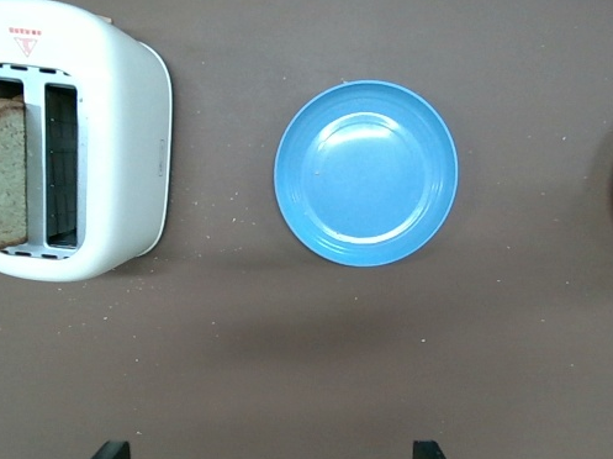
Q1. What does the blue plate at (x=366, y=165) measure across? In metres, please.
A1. About 0.196 metres

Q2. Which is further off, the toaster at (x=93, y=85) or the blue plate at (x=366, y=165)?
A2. The blue plate

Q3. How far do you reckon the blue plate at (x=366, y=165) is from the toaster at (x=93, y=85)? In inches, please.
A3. About 11.3 inches

